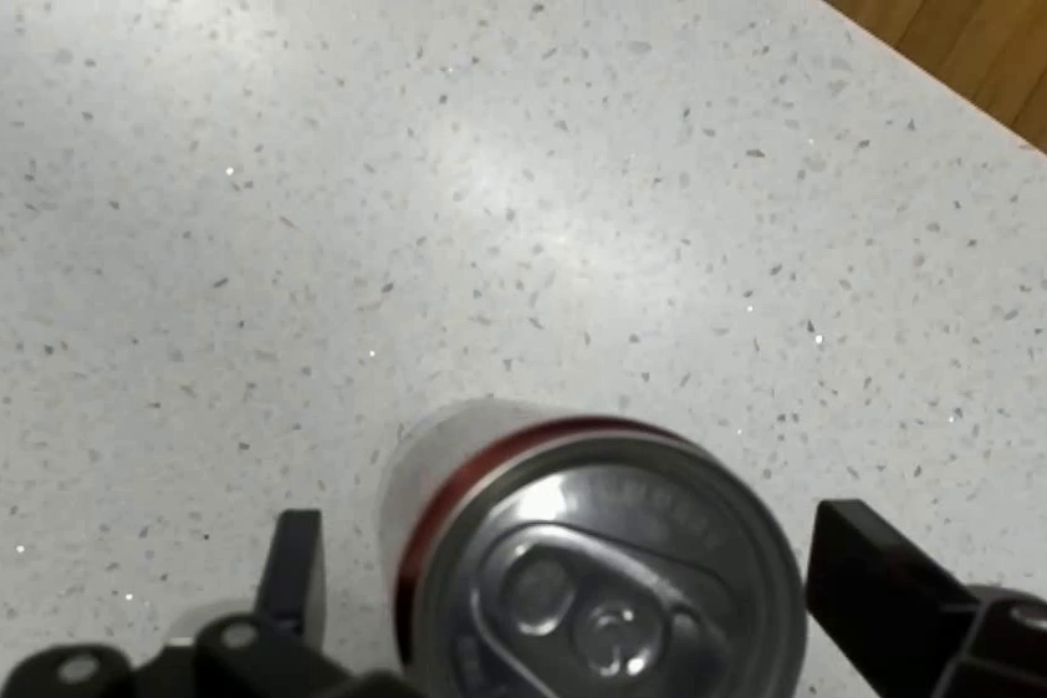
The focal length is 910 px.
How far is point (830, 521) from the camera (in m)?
0.154
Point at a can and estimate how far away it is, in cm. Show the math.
Pixel: (596, 582)
Edges: (389, 582), (791, 552)
Apparent size = sqrt((791 - 389)**2 + (582 - 552)**2) = 403 px
Actual size ~ 5.5 cm
Depth = focal length * actual size / apparent size = 910 * 5.5 / 403 = 12.4 cm
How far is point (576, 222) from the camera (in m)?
0.222
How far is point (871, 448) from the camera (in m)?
0.230
